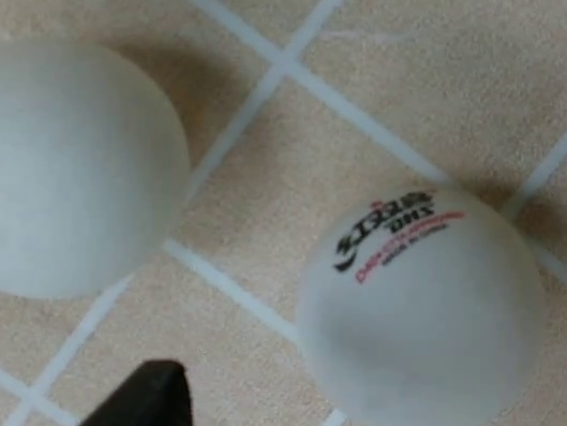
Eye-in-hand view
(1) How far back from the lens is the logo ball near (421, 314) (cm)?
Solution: About 13.7 centimetres
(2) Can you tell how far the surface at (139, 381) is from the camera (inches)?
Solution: About 4.3 inches
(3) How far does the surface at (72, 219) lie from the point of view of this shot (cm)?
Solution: About 13.7 centimetres
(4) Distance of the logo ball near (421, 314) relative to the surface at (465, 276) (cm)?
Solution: About 0.9 centimetres
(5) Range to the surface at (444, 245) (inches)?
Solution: About 5.5 inches
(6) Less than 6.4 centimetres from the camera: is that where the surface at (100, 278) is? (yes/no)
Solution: No
